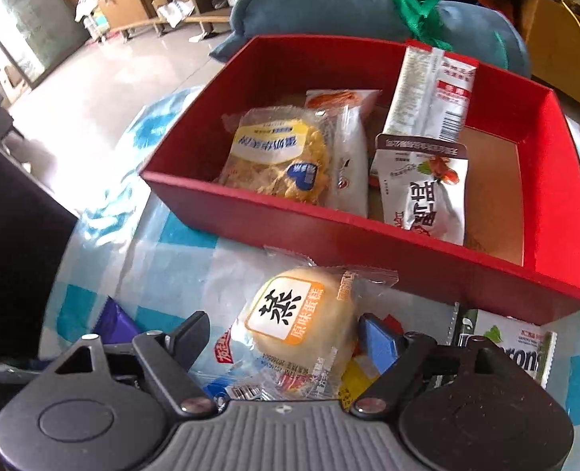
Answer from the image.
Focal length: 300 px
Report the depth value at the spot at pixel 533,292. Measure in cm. 10.6 cm
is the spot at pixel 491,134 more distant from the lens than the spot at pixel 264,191 Yep
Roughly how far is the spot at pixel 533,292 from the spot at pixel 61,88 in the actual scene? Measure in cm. 217.0 cm
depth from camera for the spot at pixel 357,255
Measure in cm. 15.3 cm
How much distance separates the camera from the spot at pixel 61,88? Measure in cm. 127.3 cm
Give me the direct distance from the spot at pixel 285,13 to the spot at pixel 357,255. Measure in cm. 25.8 cm
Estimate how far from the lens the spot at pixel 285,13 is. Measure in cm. 24.2 cm
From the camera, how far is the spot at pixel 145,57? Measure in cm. 104.9 cm
